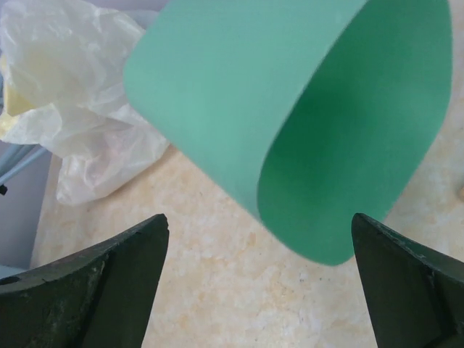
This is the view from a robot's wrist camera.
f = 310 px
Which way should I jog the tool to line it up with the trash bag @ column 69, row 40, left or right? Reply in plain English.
Left, no doubt.
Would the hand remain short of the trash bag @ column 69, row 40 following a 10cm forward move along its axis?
Yes
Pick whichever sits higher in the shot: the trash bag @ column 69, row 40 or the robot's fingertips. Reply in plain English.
In the shot, the trash bag @ column 69, row 40 appears higher than the robot's fingertips.
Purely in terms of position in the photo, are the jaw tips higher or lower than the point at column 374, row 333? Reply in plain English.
The jaw tips are higher in the photo.
